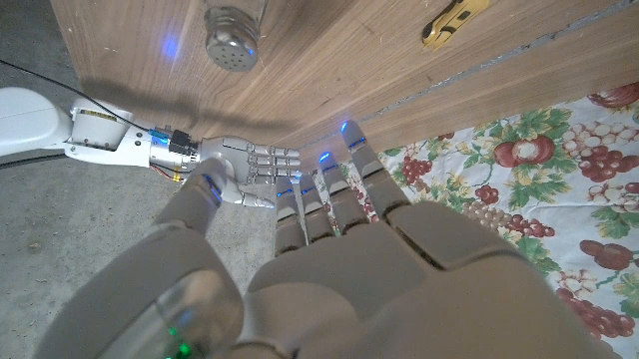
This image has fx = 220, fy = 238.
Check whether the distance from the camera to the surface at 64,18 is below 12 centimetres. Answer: nope
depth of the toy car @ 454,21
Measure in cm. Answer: Maybe 24 centimetres.
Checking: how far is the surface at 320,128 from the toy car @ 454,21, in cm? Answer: Looks like 35 centimetres.
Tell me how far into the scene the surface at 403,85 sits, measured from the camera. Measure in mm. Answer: Approximately 377 millimetres.
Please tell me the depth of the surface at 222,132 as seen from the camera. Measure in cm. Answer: It's about 57 centimetres away.
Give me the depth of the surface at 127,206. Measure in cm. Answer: It's about 71 centimetres away.
